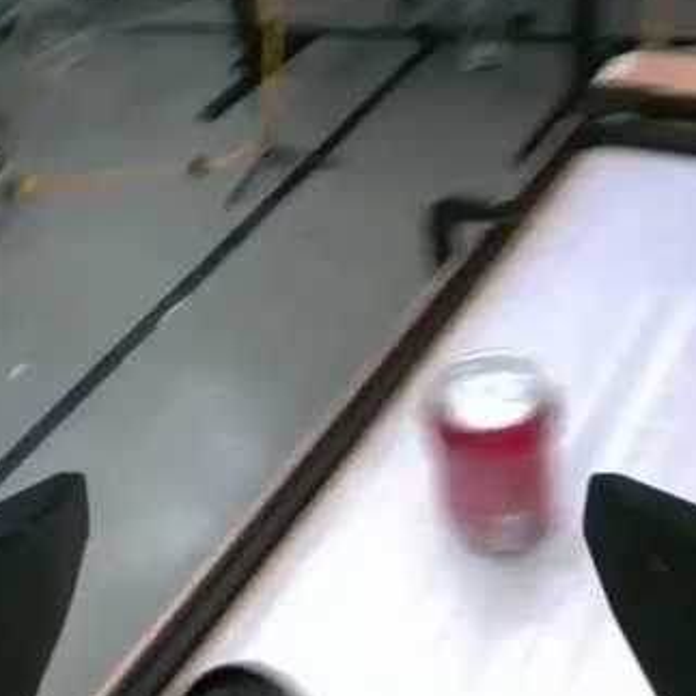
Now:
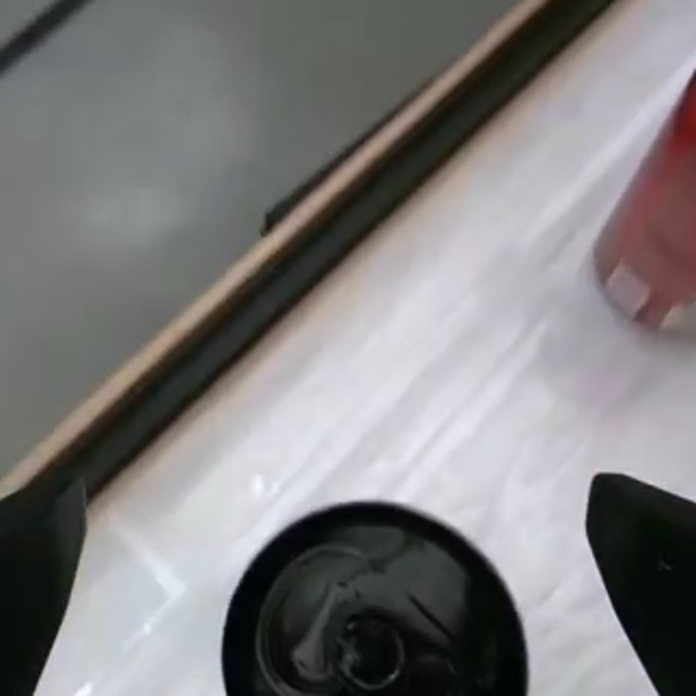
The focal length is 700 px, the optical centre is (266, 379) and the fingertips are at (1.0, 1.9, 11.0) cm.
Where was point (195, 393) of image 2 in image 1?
[189, 648]
